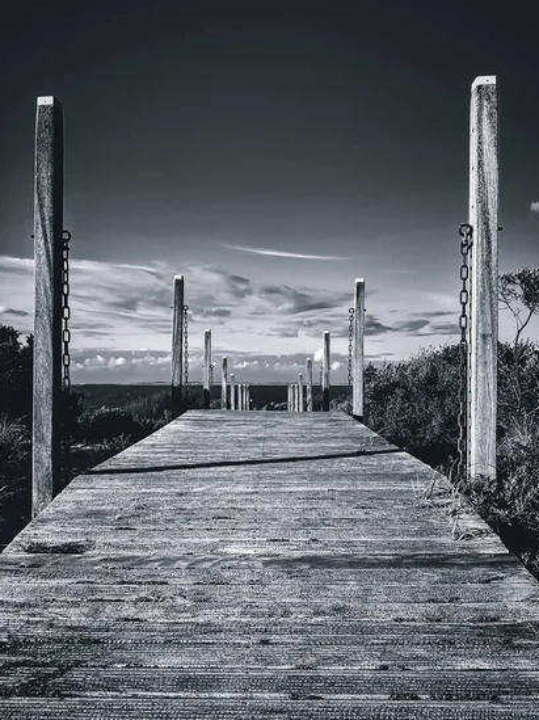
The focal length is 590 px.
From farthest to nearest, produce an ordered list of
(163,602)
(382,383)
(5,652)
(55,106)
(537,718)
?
(382,383) > (55,106) > (163,602) > (5,652) > (537,718)

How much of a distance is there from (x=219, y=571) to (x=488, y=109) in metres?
3.82

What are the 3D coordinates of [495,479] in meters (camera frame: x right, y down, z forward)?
(1.61, 0.85, 4.23)

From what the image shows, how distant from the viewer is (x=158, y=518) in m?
3.40

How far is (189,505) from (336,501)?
3.08 ft

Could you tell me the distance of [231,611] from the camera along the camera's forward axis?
2.20 metres

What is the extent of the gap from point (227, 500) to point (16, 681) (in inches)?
85.2

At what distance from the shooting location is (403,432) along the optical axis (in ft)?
41.1

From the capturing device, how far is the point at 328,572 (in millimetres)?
2580

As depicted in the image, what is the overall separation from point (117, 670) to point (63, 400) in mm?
3010

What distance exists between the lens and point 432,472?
15.1 feet

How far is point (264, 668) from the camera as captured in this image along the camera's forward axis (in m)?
1.82

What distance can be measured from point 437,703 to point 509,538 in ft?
8.53

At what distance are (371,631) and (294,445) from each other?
4505 mm

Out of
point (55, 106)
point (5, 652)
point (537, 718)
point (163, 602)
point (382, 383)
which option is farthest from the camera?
point (382, 383)

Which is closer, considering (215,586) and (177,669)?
(177,669)

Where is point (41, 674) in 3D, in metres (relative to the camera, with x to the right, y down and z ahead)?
(-0.68, 0.94, 1.77)

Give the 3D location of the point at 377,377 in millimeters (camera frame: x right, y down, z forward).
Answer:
(2998, 479, 16437)

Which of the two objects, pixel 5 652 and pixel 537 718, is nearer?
pixel 537 718

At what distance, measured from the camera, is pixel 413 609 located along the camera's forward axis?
2.21m

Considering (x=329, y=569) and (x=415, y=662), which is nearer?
(x=415, y=662)

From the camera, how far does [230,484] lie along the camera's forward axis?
4337mm

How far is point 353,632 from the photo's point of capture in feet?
6.68
